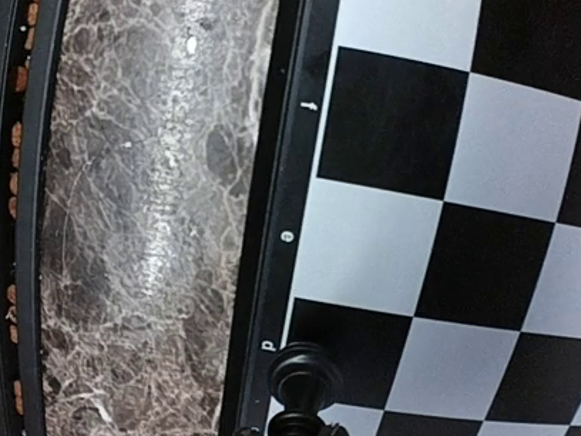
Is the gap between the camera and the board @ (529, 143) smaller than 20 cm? yes
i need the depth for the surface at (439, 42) The camera is separated from the surface at (439, 42) by 10.4 cm.
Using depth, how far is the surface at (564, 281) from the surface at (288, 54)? From the surface at (564, 281) to the surface at (288, 54) it is 9.3 cm.
